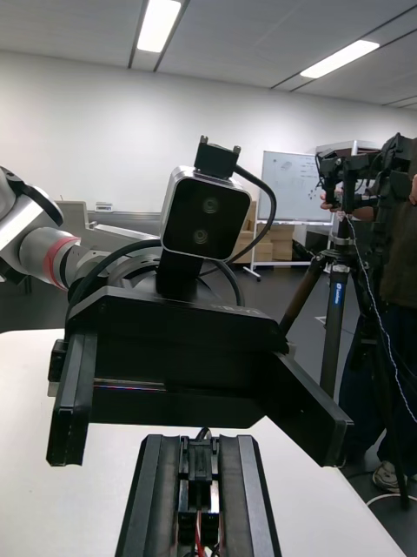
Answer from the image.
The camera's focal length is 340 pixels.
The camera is 44.6 centimeters above the table.
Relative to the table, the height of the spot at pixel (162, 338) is 37.5 centimeters.
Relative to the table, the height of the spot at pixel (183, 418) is 33.2 centimeters.
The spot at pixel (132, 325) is 38.2 centimeters above the table.
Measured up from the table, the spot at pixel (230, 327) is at 37.9 centimeters.
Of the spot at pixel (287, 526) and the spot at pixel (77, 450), the spot at pixel (77, 450) is higher.
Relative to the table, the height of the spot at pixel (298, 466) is 0.0 centimeters.
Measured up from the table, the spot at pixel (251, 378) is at 34.8 centimeters.
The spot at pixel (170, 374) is 35.5 centimeters above the table.
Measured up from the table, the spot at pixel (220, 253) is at 41.3 centimeters.
